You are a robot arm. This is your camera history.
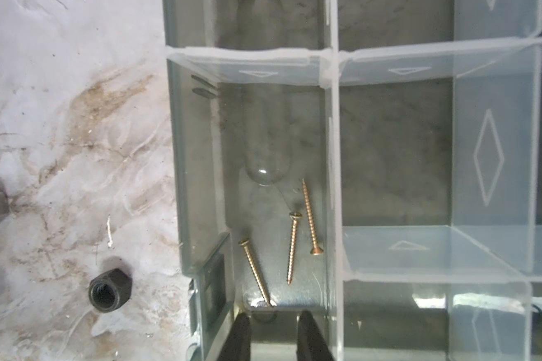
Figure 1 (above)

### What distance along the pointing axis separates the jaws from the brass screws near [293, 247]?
Roughly 0.06 m

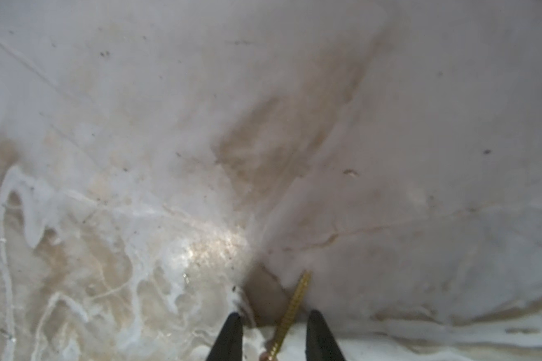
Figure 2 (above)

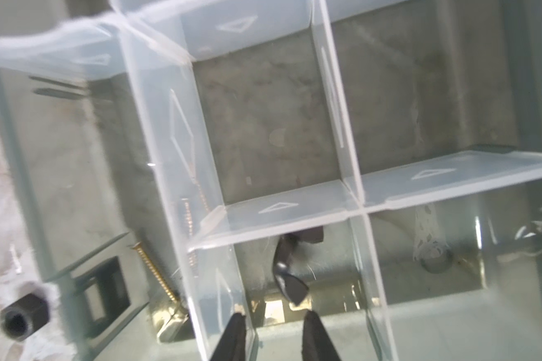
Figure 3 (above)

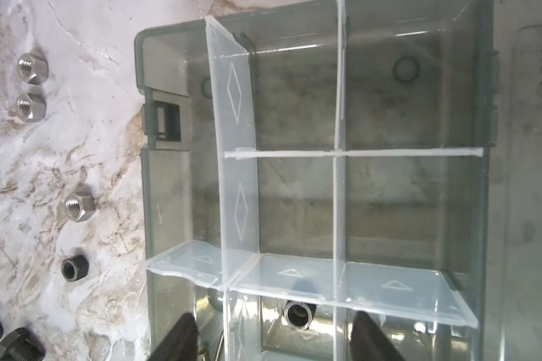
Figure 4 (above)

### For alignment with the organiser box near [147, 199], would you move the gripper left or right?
Left

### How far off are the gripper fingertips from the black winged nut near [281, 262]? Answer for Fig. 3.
Roughly 0.05 m

